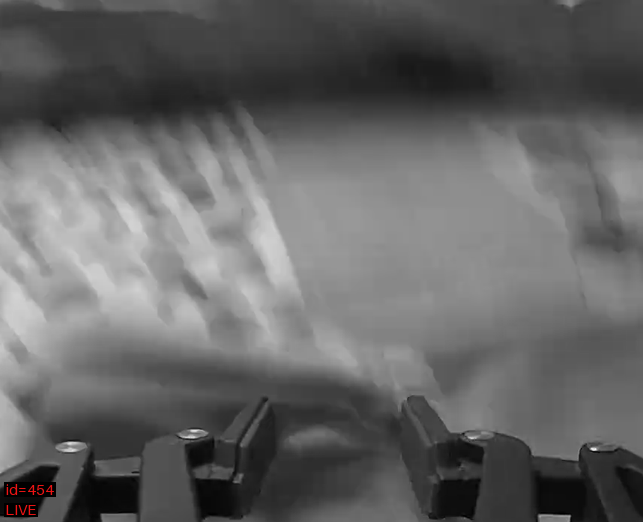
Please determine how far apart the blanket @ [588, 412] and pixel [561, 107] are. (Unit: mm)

445 mm

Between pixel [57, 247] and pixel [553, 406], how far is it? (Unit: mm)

289 mm

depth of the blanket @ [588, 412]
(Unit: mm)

199 mm

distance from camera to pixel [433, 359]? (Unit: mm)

233 mm

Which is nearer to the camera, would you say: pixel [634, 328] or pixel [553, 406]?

pixel [553, 406]

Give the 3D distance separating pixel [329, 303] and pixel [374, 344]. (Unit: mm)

36 mm

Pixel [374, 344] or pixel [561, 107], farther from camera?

pixel [561, 107]

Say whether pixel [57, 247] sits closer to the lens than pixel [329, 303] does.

no

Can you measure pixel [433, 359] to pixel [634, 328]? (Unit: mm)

110 mm

